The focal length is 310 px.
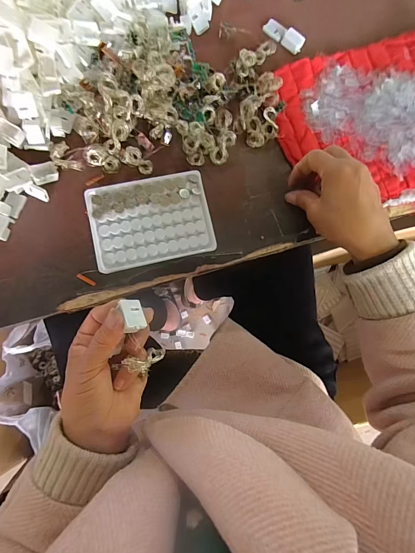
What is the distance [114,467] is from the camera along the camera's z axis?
267 millimetres

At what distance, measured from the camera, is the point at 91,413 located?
0.259 m

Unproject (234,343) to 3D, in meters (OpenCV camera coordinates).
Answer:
(0.037, 0.092, 0.428)

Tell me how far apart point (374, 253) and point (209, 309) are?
2.621 feet

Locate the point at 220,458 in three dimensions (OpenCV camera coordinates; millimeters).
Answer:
(8, 123, 210)

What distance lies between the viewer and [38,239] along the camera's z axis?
349 millimetres

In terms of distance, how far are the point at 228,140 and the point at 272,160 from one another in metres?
0.063

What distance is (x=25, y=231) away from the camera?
1.143 feet

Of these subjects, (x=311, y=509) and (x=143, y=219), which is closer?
(x=311, y=509)

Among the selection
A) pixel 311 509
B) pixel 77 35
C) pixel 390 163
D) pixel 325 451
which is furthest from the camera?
pixel 390 163

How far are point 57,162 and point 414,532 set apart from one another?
1.373 feet

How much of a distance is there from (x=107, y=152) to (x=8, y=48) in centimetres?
13.1

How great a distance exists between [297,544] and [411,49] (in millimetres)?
554

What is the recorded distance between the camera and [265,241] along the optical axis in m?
0.370

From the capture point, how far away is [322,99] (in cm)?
39.2

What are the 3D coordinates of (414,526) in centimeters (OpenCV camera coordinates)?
(11.2, 13.5, 16.8)

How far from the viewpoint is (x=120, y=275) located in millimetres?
347

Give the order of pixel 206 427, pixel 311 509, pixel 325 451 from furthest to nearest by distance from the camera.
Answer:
pixel 206 427
pixel 325 451
pixel 311 509

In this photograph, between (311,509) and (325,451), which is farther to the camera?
(325,451)

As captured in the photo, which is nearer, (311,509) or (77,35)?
(311,509)

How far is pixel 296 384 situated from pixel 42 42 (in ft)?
1.590

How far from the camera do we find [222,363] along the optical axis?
0.414 meters

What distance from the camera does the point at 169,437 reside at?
0.250m
